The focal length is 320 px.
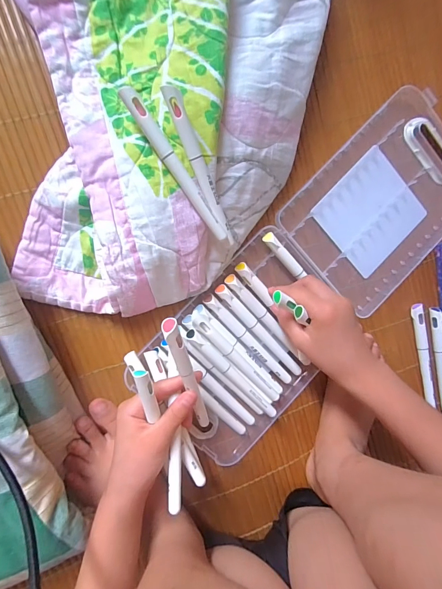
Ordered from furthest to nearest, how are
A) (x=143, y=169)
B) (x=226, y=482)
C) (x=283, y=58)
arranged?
(x=226, y=482)
(x=283, y=58)
(x=143, y=169)

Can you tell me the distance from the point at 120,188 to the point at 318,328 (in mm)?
203

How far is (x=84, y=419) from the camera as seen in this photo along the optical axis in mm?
317

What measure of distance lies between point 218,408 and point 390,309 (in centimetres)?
23.4

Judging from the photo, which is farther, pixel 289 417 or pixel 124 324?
pixel 289 417

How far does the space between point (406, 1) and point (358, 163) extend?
0.602ft

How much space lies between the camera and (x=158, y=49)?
0.256 metres

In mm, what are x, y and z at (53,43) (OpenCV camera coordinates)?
(-131, -195, 252)

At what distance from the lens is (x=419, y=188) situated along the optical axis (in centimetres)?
37.6

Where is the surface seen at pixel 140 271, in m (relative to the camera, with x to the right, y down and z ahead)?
(-0.068, -0.020, 0.275)

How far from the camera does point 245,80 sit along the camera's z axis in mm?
270

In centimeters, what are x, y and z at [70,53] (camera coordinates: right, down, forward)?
(-11.9, -19.2, 25.7)

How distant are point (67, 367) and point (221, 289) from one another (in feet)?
0.557

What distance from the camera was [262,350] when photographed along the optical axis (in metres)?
0.340

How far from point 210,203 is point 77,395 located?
227 mm

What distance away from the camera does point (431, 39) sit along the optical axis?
1.197 feet

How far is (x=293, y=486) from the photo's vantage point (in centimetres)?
38.1

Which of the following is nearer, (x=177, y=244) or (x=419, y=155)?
(x=177, y=244)

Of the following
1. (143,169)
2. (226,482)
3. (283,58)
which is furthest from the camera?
(226,482)

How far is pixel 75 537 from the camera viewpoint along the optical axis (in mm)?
269

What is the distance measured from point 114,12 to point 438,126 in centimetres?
34.5

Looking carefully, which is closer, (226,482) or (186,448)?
(186,448)

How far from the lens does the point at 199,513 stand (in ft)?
1.168
